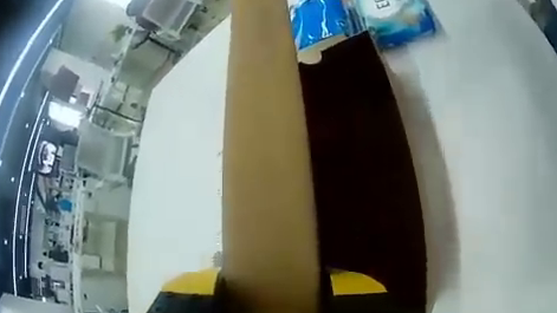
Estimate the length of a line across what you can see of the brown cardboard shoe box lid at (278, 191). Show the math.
True size ~ 4.2 cm
Edges: (222, 193), (313, 190)
Apparent size = sqrt((313 - 222)**2 + (193 - 190)**2) = 91 px
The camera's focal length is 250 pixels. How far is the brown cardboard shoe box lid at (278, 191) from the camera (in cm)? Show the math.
Depth = focal length * true size / apparent size = 250 * 4.2 / 91 = 11.5 cm
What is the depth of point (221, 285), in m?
0.10
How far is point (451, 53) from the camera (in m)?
0.24
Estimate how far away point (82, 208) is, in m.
2.26
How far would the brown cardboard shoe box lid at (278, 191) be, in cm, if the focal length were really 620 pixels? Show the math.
Depth = focal length * true size / apparent size = 620 * 4.2 / 91 = 28.6 cm
